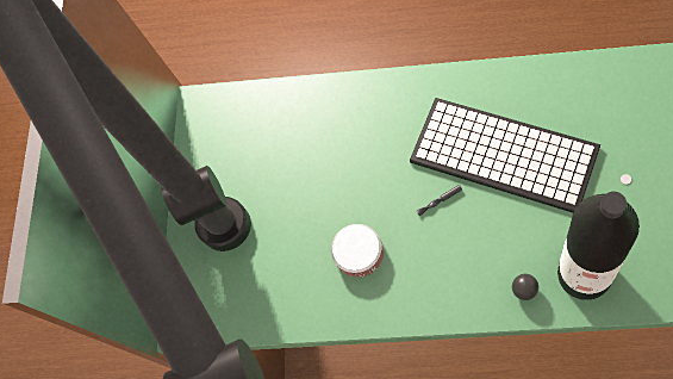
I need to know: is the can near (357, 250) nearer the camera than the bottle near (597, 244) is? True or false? false
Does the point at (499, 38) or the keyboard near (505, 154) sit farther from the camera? the point at (499, 38)
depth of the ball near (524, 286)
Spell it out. one hundred thirteen centimetres
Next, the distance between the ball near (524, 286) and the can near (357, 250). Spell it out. twenty-eight centimetres
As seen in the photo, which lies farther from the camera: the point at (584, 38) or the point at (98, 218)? the point at (584, 38)
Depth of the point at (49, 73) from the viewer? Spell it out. seventy centimetres
